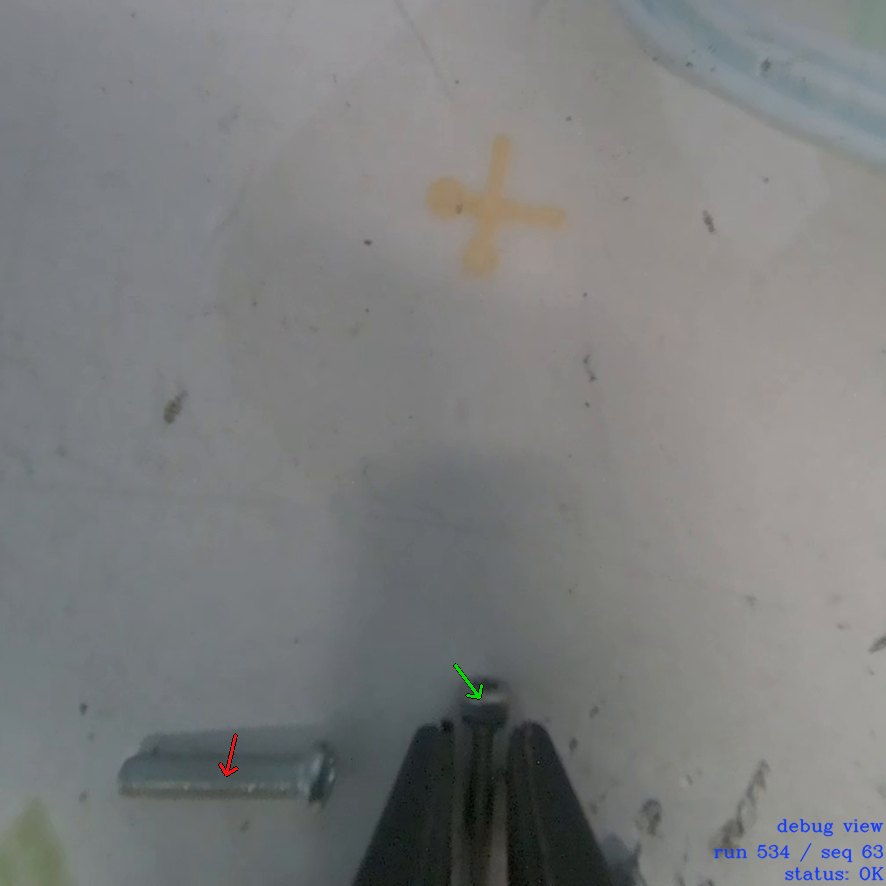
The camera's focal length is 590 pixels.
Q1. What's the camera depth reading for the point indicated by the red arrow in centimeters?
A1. It's about 9.3 cm away.

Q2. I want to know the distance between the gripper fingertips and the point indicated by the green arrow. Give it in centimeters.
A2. I'd put it at 0.5 cm.

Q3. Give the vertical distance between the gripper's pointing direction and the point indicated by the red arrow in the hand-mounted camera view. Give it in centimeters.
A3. Shift 0.4 cm down to line up.

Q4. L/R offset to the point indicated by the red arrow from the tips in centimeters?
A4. Close to 4.0 cm to the left.

